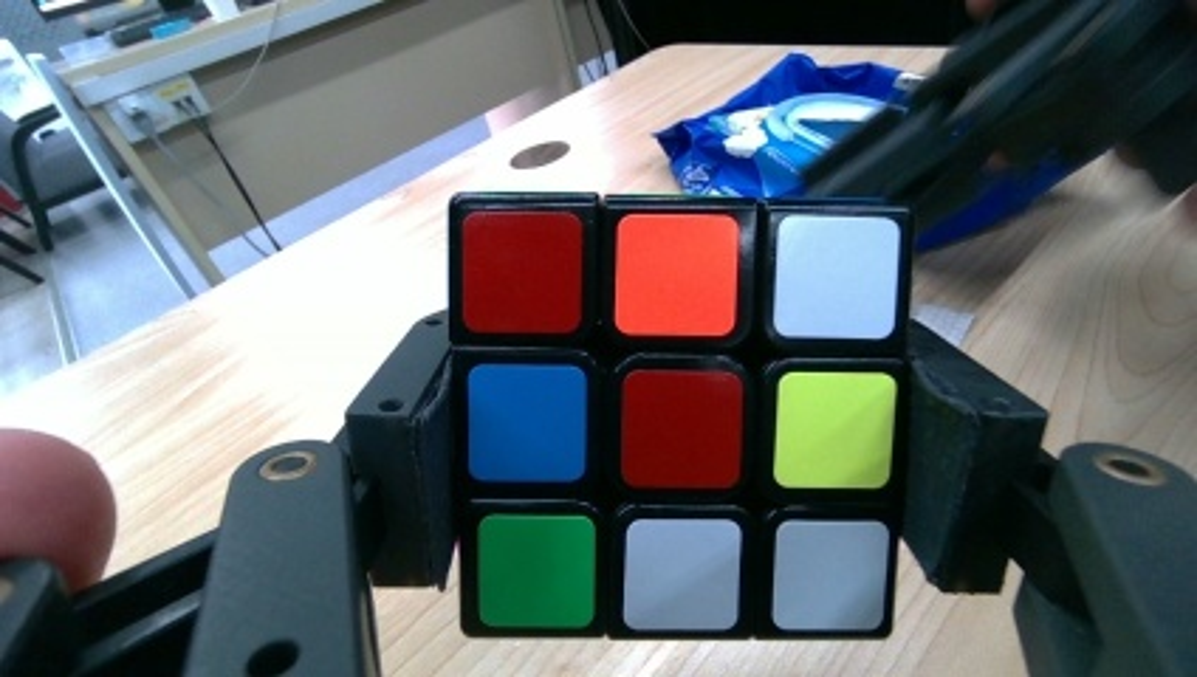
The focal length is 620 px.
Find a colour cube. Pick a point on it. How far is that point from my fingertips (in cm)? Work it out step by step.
Where the fingertips would meet: at (652, 349), depth ~ 11.2 cm
Colour cube: at (678, 325), depth ~ 8.0 cm
Ahead = object depth - fingertip depth = 8.0 - 11.2 = -3.2 cm
Right of the fingertips ~ 0.1 cm
Down from the fingertips ~ -0.4 cm
Total distance = sqrt(ahead**2 + right**2 + down**2) = sqrt((-3.2)**2 + 0.1**2 + (-0.4)**2) = 3.2 cm
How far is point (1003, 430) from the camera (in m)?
0.068
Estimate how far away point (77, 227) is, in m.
3.008
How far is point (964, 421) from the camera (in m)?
0.070
